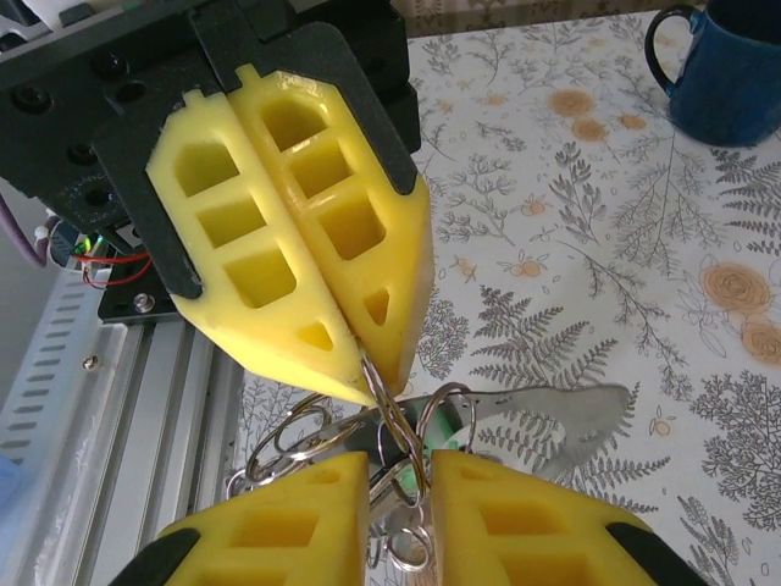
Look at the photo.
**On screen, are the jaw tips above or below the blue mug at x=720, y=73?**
Below.

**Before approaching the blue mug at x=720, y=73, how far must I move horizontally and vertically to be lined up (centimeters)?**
24 centimetres to the right / 7 centimetres up.

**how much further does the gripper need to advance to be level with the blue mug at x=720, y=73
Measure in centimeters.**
Approximately 30 centimetres.

